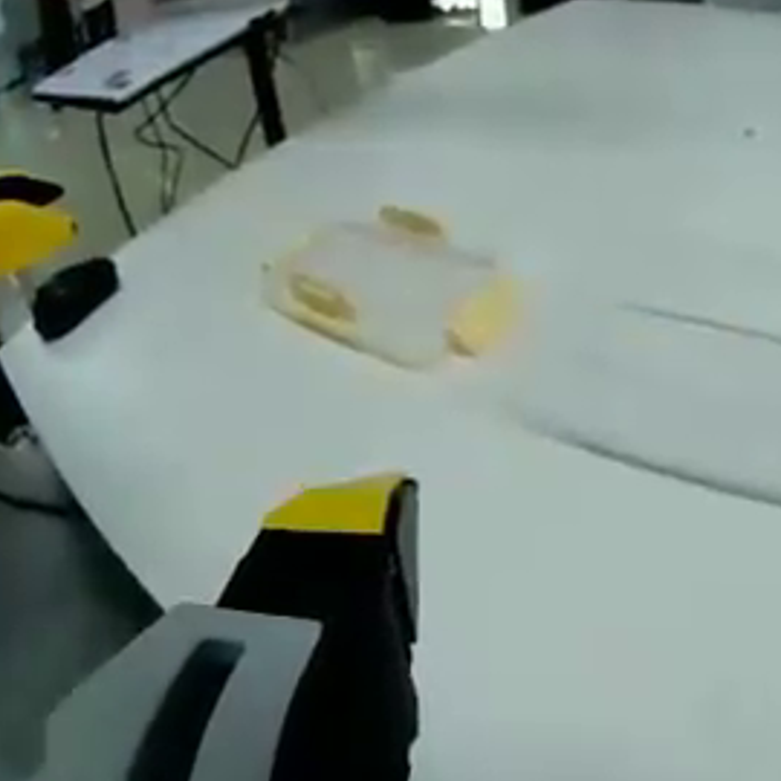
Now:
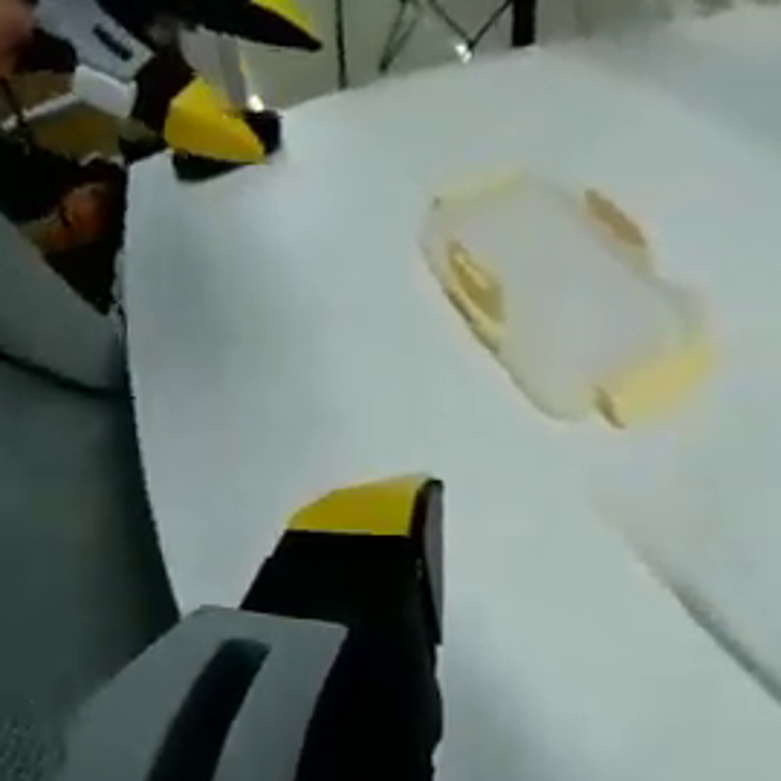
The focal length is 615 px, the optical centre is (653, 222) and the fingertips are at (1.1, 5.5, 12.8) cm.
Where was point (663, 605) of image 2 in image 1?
[572, 456]
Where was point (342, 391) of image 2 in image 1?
[251, 423]
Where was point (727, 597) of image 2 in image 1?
[621, 433]
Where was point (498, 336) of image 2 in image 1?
[353, 331]
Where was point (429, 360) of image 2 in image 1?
[307, 371]
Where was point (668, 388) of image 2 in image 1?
[501, 318]
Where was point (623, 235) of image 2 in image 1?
[420, 230]
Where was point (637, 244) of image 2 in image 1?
[434, 232]
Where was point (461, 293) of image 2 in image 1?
[312, 315]
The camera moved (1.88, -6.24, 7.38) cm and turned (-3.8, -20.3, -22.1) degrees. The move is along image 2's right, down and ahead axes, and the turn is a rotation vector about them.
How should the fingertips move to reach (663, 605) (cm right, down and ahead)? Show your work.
In image 1: (572, 456)
Lens distortion: too large to triangulate
Depth by eye ≈ 20.7 cm
Right of the camera ≈ 0.4 cm
Down from the camera ≈ 15.1 cm
Offset = (right, down, depth) - fingertips = (0.4, 15.1, 20.7) - (1.1, 5.5, 12.8) = (-0.7, 9.6, 7.9) cm
Is that point where the fingertips would close? no
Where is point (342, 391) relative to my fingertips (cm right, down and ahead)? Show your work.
In image 1: (251, 423)
Lens distortion: too large to triangulate
Depth by eye ≈ 26.7 cm
Right of the camera ≈ -15.3 cm
Down from the camera ≈ 8.4 cm
Offset = (right, down, depth) - fingertips = (-15.3, 8.4, 26.7) - (1.1, 5.5, 12.8) = (-16.4, 2.9, 13.9) cm
Is that point where the fingertips would close? no
